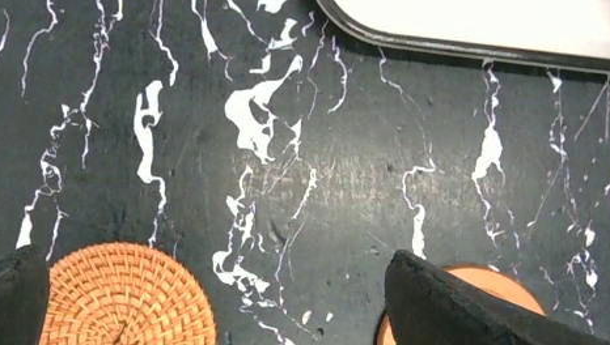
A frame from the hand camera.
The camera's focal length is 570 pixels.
From where the picture was taken, point column 228, row 17 is about 0.293 meters away.
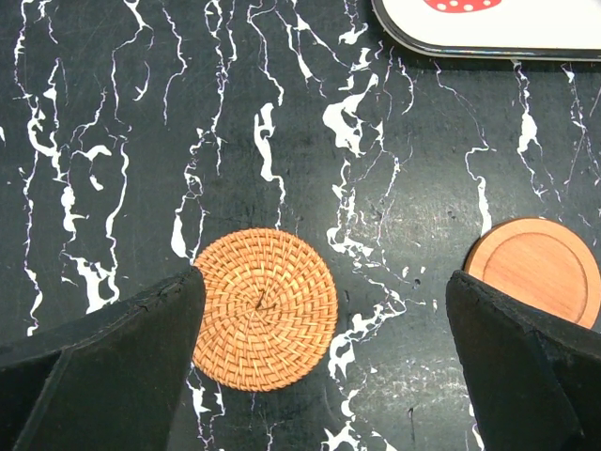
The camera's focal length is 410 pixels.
From where the picture was taken, point column 120, row 142 is about 0.270 meters away.
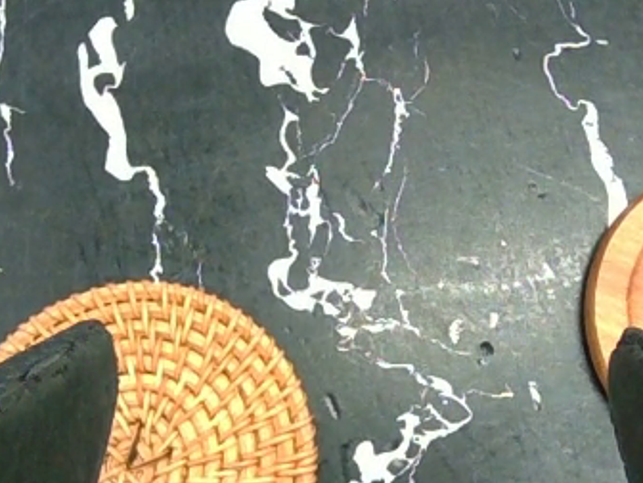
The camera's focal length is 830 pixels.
From where the picture was taken, point column 305, row 436 is about 0.223 meters away.
